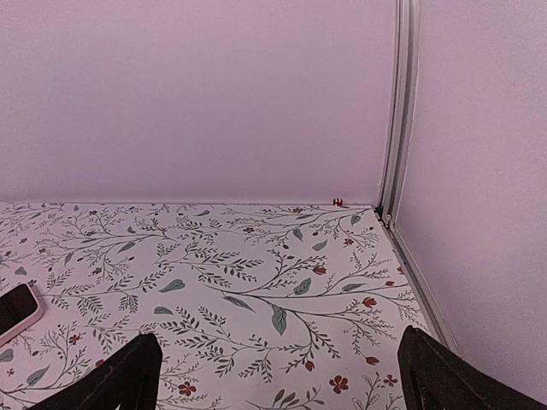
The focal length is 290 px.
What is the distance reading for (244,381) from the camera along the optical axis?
21.2cm

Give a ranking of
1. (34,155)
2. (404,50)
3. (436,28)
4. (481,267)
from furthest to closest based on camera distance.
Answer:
1. (34,155)
2. (404,50)
3. (436,28)
4. (481,267)

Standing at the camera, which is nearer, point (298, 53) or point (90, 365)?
point (90, 365)

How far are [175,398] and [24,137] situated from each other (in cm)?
61.2

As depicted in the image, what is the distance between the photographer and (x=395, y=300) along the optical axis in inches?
11.41

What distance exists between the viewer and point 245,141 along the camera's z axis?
0.471 metres

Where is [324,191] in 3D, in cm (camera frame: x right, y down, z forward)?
(8.7, -2.1, 51.0)

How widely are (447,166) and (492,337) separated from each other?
206mm

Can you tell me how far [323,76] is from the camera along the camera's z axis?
16.56 inches

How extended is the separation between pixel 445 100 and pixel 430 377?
1.116 ft

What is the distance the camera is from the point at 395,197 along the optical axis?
472 mm

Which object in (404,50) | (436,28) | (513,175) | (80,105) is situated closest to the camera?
(513,175)

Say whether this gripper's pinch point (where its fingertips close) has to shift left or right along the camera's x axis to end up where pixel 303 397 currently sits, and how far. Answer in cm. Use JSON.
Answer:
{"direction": "right", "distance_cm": 2.2}

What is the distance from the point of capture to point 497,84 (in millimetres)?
204

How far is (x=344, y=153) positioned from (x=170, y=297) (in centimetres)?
34.8

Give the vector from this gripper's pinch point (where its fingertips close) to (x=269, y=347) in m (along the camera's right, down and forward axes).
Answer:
(-0.006, 0.079, 0.152)

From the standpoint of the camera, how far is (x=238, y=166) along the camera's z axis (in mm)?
491

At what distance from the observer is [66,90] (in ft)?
1.381

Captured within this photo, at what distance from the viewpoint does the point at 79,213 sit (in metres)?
0.460

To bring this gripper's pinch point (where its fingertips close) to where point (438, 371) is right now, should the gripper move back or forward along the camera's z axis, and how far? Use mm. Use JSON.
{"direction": "back", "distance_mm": 26}

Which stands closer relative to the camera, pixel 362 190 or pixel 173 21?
pixel 173 21

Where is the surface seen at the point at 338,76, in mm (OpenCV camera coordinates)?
(100, -199, 420)

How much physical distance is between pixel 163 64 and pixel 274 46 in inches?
7.07

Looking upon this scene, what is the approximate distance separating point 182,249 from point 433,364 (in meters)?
0.351

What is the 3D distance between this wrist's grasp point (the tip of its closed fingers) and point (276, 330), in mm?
182

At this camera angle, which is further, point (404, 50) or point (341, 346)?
point (404, 50)

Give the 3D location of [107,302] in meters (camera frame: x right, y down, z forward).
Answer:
(-0.191, 0.113, 0.281)
